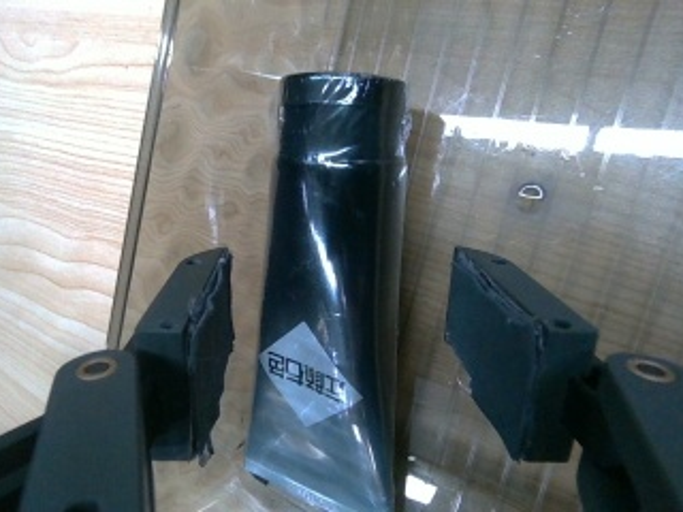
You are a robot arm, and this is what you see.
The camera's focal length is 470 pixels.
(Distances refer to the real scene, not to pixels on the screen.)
Point (114, 365) lies at a distance from point (494, 50) of about 136 mm.
Seen from the camera, of point (90, 180) and point (494, 50) the further one is point (90, 180).
In the comparison between point (114, 365) and point (523, 26), the closer to the camera is point (114, 365).
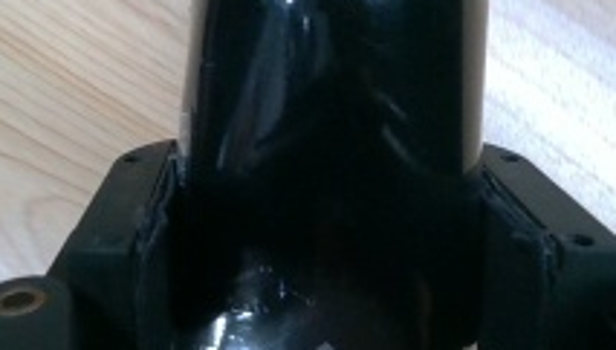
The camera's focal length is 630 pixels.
Point (536, 215) lies at a distance from point (215, 108) of about 41 mm.
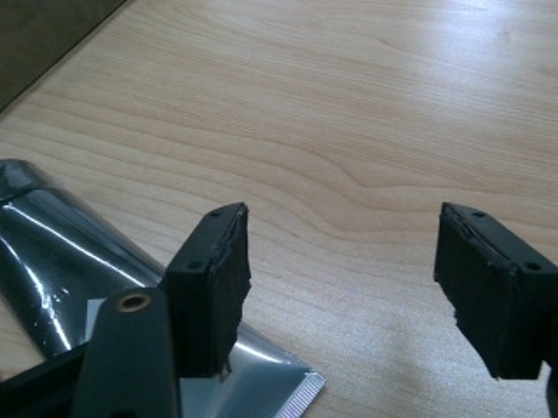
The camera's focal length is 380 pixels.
Point (220, 54) lies at a distance from point (452, 235) of about 196 mm.
